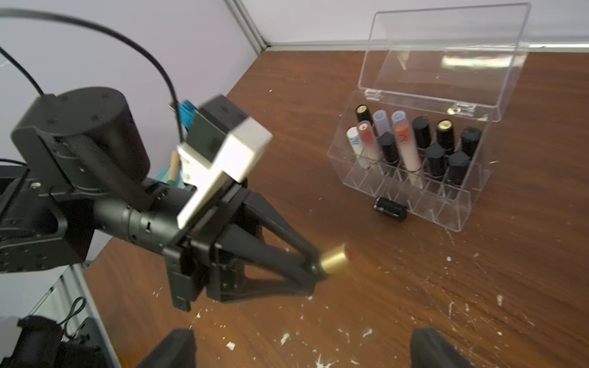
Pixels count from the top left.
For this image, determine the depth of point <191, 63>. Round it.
30in.
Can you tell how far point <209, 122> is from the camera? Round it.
7in.
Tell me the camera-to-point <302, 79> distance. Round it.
28in.
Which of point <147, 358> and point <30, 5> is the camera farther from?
Point <30, 5>.
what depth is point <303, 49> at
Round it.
30in.
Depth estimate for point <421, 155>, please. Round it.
16in.
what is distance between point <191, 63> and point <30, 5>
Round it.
13in.
